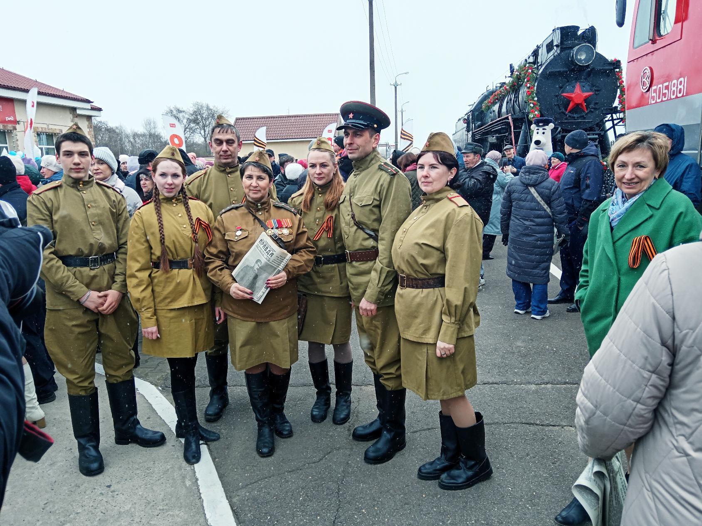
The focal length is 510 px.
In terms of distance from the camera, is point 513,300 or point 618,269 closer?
point 618,269

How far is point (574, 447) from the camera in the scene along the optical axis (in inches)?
128

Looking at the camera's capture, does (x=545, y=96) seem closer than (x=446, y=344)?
No

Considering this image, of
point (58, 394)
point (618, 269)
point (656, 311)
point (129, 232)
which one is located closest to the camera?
point (656, 311)

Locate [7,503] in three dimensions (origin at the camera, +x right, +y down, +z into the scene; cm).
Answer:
(-200, 140, 296)

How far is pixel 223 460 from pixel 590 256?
2624 mm

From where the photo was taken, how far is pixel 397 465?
3.18m

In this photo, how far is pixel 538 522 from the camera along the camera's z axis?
8.52ft

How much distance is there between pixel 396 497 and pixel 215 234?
2.00 metres

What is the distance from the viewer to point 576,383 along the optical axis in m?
4.21

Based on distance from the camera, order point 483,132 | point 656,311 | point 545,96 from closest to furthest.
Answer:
point 656,311
point 545,96
point 483,132

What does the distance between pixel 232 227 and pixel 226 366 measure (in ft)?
4.29

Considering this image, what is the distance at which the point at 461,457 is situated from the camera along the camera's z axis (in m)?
3.00

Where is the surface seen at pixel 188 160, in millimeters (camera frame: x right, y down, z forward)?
(-2041, -1288, 6371)

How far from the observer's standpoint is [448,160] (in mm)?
2889

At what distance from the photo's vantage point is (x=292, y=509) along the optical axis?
280cm

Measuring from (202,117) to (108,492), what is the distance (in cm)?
5254

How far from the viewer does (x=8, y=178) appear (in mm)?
4352

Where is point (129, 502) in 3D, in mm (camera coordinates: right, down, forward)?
(-1280, 1384, 2926)

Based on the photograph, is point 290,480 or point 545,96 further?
point 545,96

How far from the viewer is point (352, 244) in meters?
3.45

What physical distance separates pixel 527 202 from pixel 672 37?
2.11 metres

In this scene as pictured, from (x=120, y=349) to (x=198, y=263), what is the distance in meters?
0.80
